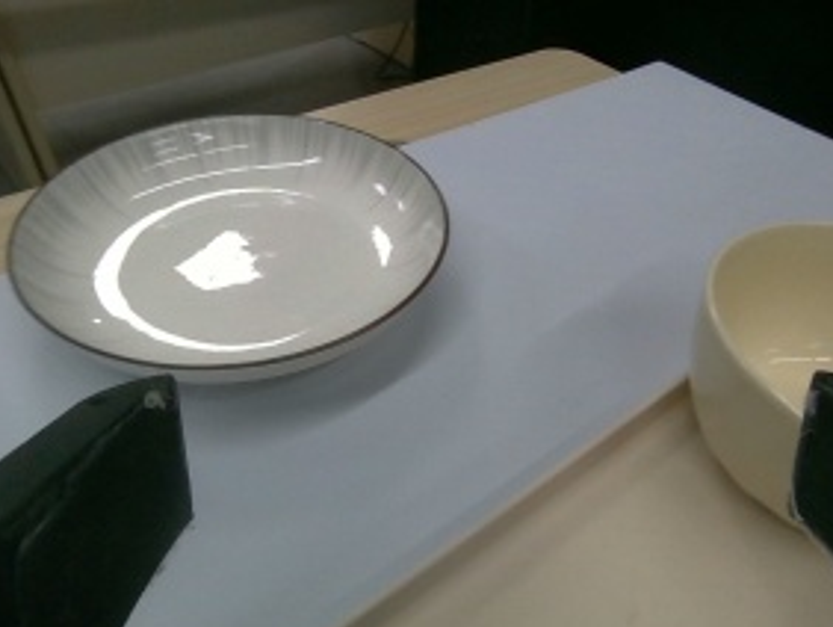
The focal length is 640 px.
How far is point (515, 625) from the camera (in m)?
0.187
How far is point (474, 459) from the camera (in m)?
0.231
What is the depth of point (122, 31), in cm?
123.6
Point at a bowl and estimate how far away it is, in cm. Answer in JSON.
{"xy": [231, 243], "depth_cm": 29.7}
